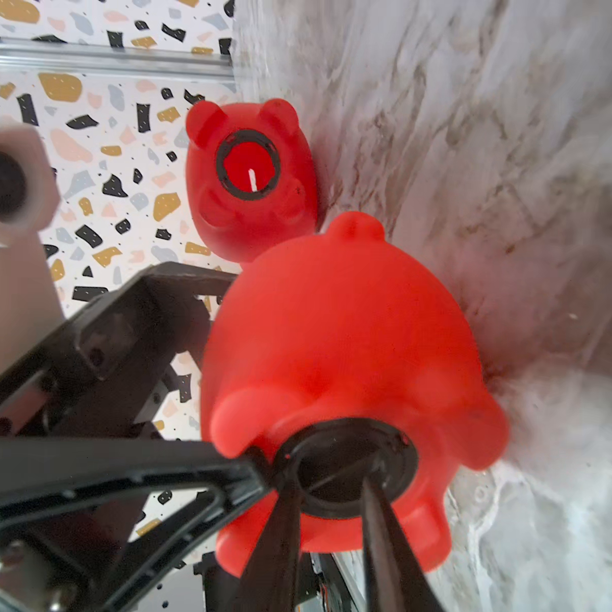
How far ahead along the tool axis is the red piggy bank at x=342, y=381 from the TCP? ~0.6 cm.
